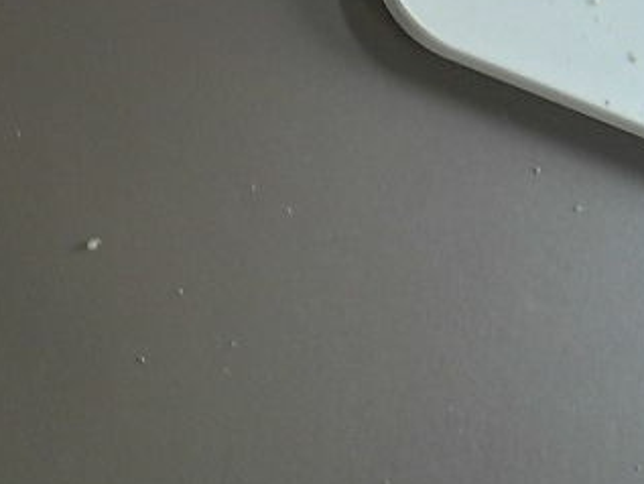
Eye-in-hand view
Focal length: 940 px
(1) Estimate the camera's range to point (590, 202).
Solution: Approximately 0.289 m.
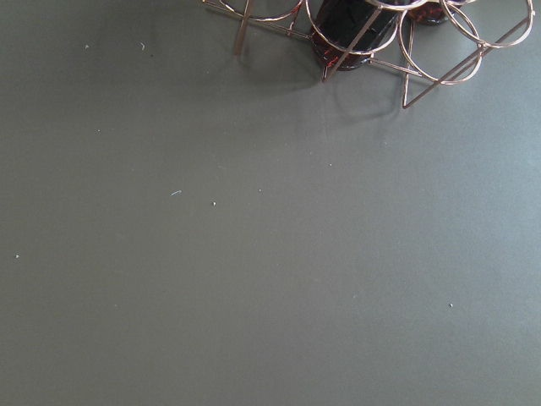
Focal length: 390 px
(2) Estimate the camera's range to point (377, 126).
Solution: Approximately 0.397 m.
